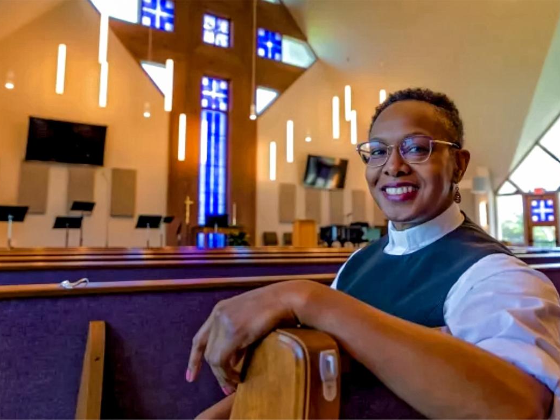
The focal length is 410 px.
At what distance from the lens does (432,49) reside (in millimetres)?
7580

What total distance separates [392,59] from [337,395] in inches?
347

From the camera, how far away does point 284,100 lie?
30.2 ft

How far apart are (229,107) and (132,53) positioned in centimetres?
208

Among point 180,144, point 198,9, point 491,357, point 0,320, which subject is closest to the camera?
point 491,357

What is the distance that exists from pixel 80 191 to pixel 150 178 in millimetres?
1196

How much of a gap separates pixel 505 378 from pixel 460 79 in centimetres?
840

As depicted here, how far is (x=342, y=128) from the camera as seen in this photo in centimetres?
984

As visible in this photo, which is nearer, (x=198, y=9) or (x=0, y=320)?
(x=0, y=320)

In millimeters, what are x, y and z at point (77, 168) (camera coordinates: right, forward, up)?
(-3419, 6957, 704)

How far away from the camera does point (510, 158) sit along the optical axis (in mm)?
9305

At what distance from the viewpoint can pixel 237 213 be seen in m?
8.41

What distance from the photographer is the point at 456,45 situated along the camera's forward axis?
7247 mm

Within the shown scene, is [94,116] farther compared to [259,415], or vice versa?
[94,116]

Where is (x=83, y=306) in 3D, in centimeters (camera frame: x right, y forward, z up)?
(-57, 119, -28)

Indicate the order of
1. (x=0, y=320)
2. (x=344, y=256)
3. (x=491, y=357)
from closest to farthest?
(x=491, y=357) < (x=0, y=320) < (x=344, y=256)

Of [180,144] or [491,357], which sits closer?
[491,357]

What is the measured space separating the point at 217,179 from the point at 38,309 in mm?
7335

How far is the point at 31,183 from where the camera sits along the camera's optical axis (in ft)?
21.5

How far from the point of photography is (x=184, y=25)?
27.1ft

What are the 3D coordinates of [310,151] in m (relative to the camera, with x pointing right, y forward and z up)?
(0.70, 9.35, 1.32)

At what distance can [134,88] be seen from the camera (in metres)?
7.55

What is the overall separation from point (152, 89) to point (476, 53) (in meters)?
5.82
